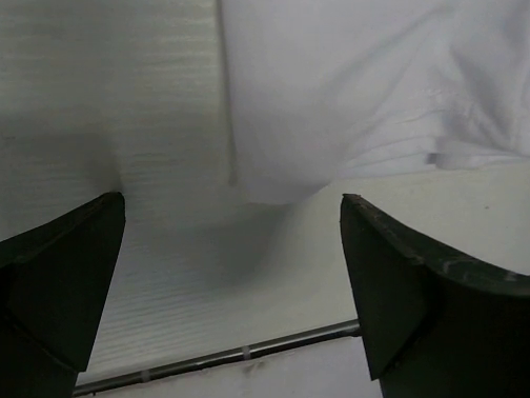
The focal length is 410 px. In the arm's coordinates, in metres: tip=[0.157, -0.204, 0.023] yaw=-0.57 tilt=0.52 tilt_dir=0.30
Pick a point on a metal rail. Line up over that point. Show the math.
Metal rail: pixel (231, 354)
Going straight down, the gripper lands at: (218, 182)
Offset right in the image ≈ 0.004 m
Offset up in the image ≈ -0.109 m
Image right, in the arm's axes = (cos(yaw), sin(yaw)) = (cos(-0.57), sin(-0.57)) = (0.842, -0.540)
Image up, in the arm's axes = (-sin(yaw), cos(yaw)) = (0.540, 0.842)
Move = offset right × image right + offset up × image up = 0.004 × (0.842, -0.540) + (-0.109) × (0.540, 0.842) = (-0.055, -0.094) m
Goal = tip + move = (0.157, -0.204) + (-0.055, -0.094) = (0.102, -0.298) m
Distance to move = √((-0.055)² + (-0.094)²) = 0.109 m
Already lined up (within 0.02 m)? 0.109 ≥ 0.02, so no
